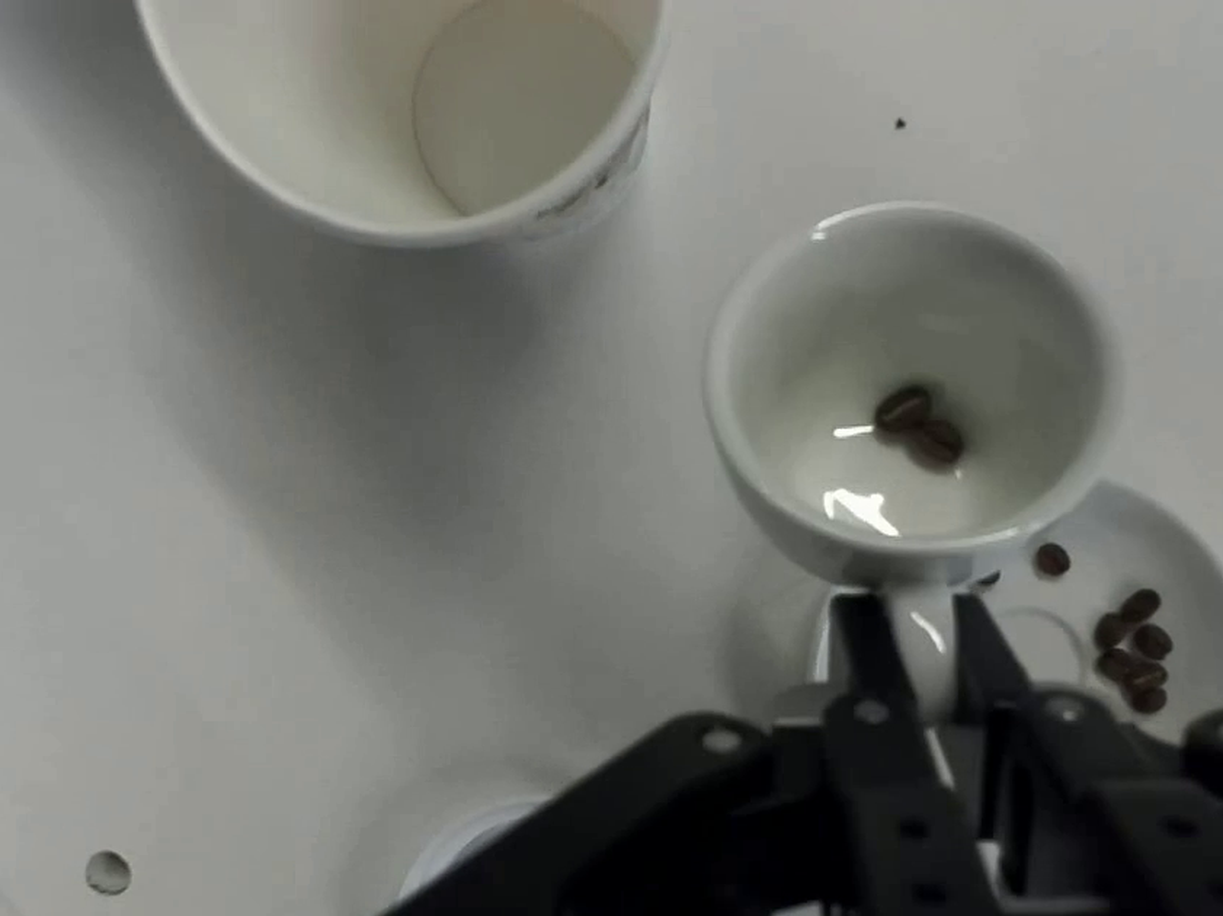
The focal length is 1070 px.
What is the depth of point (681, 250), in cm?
29.1
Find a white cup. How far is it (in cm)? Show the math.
Location: (905, 295)
Opposite edges: (780, 548), (1079, 288)
Apparent size = √((1079 − 780)² + (548 − 288)²) = 396 px
Physical size ≈ 6.1 cm
Distance = focal length × physical size ÷ apparent size = 1070 × 6.1 ÷ 396 = 16.5 cm
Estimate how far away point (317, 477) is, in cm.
30.2
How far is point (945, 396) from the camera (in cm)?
19.4
